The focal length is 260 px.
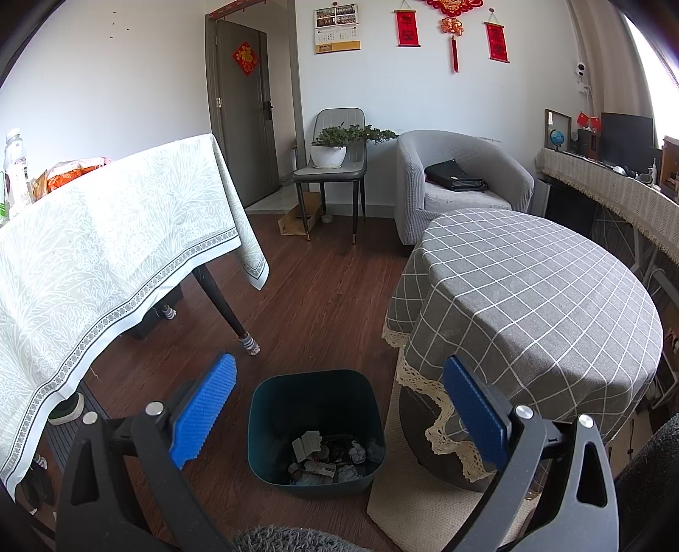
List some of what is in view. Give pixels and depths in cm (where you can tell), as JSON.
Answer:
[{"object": "round table", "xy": [551, 306], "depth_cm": 23.2}, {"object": "dark teal trash bin", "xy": [316, 389], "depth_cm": 50.1}, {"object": "wooden floor", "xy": [322, 289], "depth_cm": 119.3}, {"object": "pale green cloth", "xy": [98, 254]}]

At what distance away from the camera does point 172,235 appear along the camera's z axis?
45.2 centimetres

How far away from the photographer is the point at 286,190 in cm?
283.9

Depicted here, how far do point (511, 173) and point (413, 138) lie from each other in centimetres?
61.4

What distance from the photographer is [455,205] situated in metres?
1.111

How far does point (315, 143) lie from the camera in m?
1.406

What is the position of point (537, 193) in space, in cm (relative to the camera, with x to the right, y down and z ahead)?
(138.1, -60.7, 133.6)

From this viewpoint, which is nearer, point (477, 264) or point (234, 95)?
point (477, 264)

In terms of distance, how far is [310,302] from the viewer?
111.8cm

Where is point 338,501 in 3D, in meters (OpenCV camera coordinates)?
(0.004, 0.527, 0.461)

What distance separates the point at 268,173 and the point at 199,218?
97.30 inches

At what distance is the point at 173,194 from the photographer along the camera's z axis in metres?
0.430

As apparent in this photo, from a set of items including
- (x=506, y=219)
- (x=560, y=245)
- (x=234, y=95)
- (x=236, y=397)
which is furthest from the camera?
(x=234, y=95)

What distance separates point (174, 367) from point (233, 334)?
284 millimetres

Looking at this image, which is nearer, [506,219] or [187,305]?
[506,219]

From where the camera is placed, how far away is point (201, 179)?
0.484 metres

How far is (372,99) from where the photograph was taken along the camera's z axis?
1.447 m

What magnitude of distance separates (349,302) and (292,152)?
2316 mm
